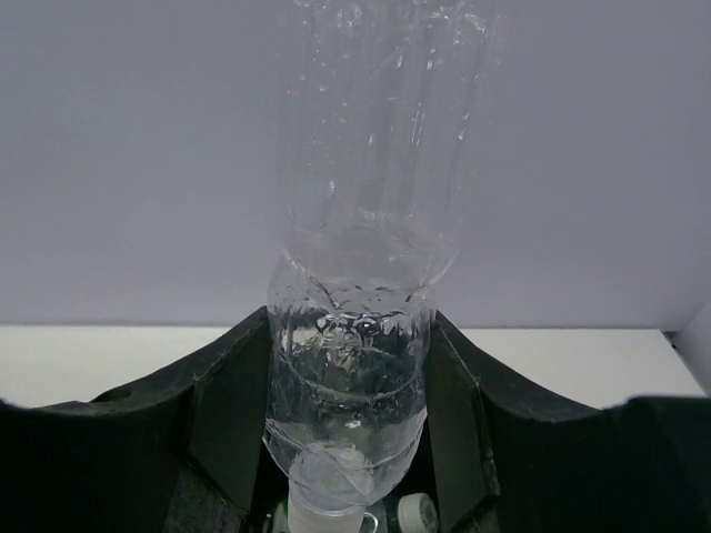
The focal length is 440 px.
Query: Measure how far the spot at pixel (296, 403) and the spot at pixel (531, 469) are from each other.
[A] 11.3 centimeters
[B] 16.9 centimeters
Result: A
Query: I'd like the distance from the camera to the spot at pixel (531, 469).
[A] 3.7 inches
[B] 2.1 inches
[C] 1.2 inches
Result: B
